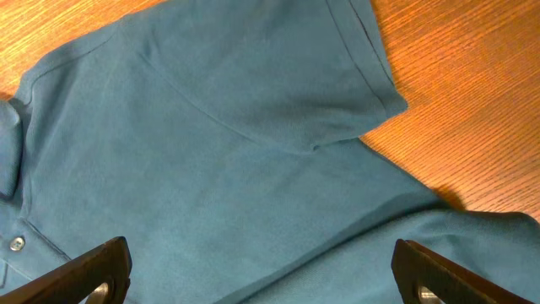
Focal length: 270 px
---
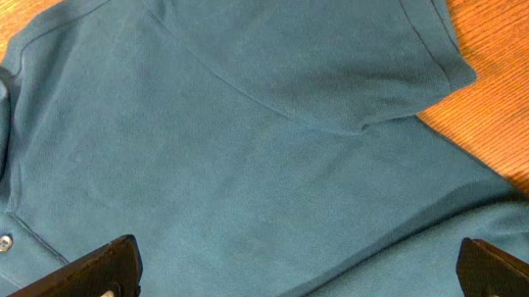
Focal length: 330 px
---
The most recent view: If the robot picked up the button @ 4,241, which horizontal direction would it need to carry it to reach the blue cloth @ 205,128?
right

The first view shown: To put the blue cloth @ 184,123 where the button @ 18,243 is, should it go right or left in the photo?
left

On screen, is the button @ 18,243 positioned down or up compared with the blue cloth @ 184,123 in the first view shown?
down

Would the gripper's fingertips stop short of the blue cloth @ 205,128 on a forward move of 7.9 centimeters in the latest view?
yes

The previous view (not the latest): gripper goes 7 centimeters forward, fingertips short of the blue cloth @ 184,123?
yes

